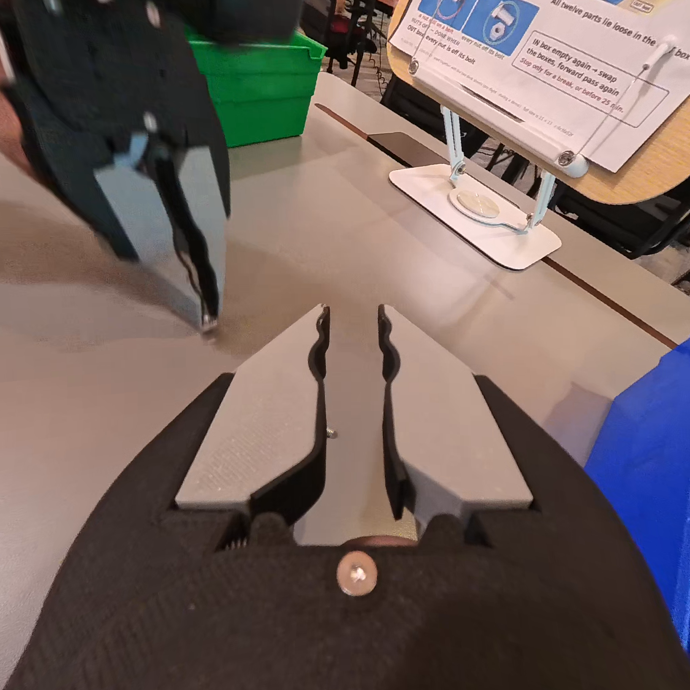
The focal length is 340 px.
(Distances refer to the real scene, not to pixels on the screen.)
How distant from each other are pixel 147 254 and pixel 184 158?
54 millimetres

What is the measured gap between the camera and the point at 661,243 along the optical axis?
150.1cm

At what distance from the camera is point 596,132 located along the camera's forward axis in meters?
0.272

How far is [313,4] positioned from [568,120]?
2.972m

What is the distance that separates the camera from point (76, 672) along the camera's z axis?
0.139ft

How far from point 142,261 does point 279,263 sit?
13.5cm

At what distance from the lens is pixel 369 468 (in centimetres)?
20.4

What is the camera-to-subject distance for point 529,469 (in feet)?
0.225

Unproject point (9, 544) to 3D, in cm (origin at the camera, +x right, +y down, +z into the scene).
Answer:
(-13.9, 8.3, 14.7)

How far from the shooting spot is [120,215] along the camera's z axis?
0.527 ft

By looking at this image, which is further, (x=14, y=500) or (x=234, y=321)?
(x=234, y=321)

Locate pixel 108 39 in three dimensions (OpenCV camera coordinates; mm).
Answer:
(-94, -122, 137)

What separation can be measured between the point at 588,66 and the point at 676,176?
0.115m

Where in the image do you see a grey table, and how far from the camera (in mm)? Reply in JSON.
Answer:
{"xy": [388, 242], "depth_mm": 365}

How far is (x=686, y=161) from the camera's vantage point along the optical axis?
0.810 ft

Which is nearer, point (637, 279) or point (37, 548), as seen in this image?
point (37, 548)

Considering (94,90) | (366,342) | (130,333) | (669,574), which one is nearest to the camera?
(669,574)

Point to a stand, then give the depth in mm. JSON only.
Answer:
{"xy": [658, 161], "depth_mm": 256}

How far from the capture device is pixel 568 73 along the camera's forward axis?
0.917 feet
